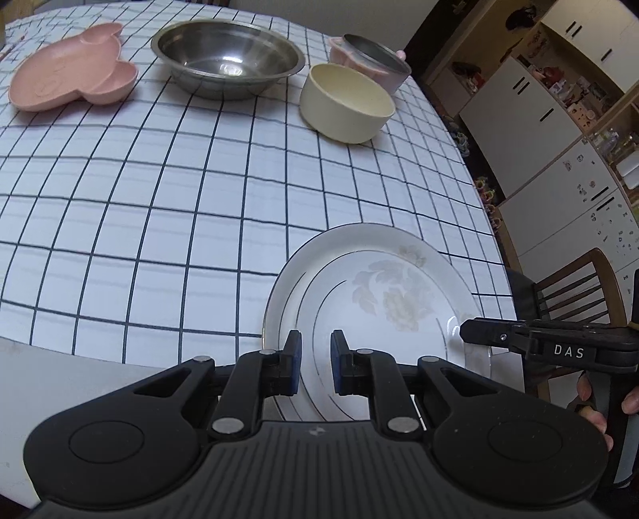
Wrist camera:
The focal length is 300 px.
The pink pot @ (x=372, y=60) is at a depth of 346 mm.
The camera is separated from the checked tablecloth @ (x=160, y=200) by 217 mm.
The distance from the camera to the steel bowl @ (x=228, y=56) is 334 mm.
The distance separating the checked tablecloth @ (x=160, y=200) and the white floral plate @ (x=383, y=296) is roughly 199 mm.
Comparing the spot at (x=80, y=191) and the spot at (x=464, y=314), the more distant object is the spot at (x=464, y=314).
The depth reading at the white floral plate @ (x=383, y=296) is 235 mm.
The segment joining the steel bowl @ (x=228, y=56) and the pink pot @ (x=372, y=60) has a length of 204 mm.
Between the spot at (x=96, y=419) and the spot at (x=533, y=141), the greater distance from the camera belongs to the spot at (x=533, y=141).
